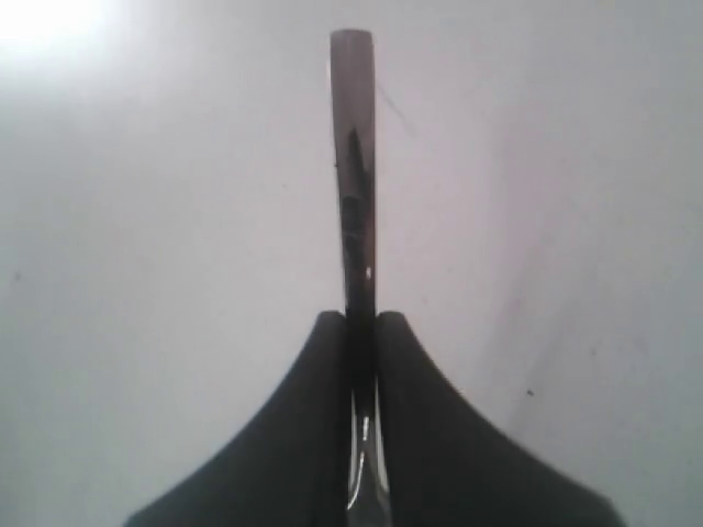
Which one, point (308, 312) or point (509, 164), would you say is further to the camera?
point (308, 312)

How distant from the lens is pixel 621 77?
0.149 meters

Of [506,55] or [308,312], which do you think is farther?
[308,312]

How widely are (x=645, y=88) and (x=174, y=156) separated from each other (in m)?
0.168

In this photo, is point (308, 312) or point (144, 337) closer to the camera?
point (308, 312)

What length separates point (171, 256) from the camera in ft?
0.720

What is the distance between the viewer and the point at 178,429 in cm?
21.2

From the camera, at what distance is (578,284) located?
151 mm

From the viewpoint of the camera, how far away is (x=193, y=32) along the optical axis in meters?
0.218

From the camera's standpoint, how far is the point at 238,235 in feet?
0.674

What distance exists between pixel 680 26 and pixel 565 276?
72 millimetres

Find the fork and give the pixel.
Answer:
[352,165]

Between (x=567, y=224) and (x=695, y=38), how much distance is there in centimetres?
5.7

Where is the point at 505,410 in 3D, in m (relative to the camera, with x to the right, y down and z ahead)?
(0.045, 0.049, 0.158)

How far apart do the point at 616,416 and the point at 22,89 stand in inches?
11.32

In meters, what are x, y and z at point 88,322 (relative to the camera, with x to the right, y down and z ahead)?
(-0.115, 0.035, 0.238)

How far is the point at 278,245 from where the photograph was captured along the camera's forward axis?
197 millimetres

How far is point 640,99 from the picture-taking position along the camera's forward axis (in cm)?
14.6
